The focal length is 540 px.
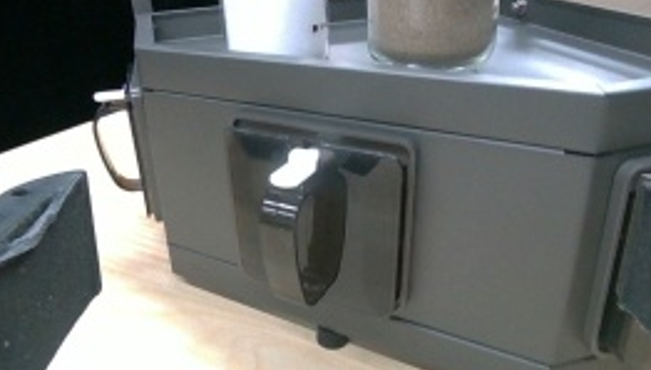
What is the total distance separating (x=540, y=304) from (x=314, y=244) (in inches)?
3.54

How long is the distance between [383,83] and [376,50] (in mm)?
59

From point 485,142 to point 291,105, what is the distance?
0.080 m

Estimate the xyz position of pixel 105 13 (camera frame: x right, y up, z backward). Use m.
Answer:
(-0.614, 0.479, -1.456)

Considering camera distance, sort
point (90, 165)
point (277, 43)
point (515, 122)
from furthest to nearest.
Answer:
point (90, 165)
point (277, 43)
point (515, 122)

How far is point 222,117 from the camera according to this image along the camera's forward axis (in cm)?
24.6

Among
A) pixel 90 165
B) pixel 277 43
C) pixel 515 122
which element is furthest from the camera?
pixel 90 165

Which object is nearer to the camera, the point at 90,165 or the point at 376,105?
the point at 376,105

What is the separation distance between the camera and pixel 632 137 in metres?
0.178

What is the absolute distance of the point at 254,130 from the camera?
0.232m

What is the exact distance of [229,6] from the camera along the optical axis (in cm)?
28.0

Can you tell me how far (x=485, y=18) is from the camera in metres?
0.239

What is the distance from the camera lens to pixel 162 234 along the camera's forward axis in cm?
37.5

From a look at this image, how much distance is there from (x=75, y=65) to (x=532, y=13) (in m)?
1.334

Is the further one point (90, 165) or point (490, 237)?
point (90, 165)

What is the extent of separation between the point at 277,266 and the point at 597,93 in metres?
0.131

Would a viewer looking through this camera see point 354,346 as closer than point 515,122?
No

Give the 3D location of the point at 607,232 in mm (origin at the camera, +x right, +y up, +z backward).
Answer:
(97, -16, -191)

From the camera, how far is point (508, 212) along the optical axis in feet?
0.656

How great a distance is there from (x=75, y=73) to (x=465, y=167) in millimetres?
1433

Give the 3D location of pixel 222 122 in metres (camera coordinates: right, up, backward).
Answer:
(-0.048, 0.029, -0.247)

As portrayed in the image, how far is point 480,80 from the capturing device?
0.185 meters

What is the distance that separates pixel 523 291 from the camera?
8.32 inches
